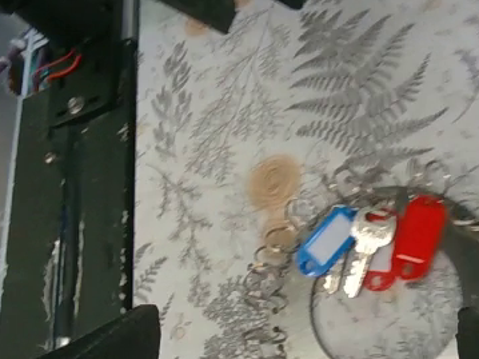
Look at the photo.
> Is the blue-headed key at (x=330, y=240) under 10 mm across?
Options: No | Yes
No
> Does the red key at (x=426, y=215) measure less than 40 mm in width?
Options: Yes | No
Yes
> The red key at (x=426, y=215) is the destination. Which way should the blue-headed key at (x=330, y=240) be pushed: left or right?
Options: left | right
right
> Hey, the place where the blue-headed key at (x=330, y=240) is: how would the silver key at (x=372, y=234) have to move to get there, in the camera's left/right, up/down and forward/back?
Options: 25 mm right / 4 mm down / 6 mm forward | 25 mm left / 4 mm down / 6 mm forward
25 mm left / 4 mm down / 6 mm forward
